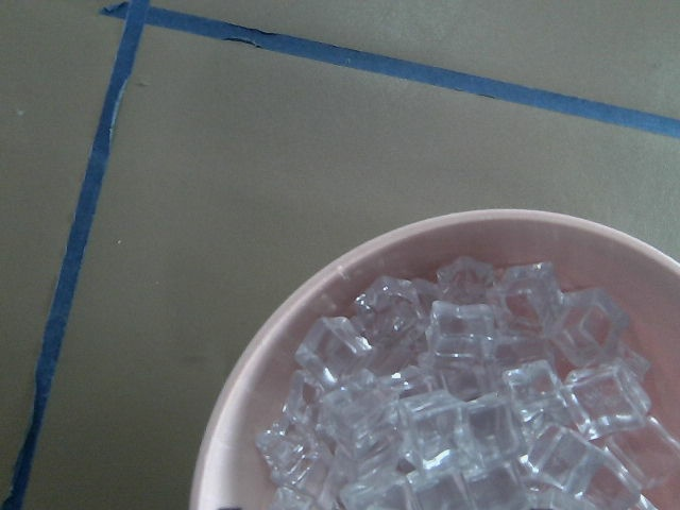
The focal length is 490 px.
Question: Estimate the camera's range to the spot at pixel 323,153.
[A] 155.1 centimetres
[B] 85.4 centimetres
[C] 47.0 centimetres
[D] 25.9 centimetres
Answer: D

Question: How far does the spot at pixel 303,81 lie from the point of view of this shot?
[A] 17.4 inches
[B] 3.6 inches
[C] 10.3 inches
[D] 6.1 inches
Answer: C

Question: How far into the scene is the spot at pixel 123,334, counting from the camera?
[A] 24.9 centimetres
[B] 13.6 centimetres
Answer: A

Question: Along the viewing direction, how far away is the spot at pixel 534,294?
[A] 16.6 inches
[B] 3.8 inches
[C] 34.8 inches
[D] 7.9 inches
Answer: D

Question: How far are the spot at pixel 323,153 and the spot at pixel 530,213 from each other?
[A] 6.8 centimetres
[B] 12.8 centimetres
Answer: B

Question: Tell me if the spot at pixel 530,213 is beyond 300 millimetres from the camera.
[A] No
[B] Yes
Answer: A

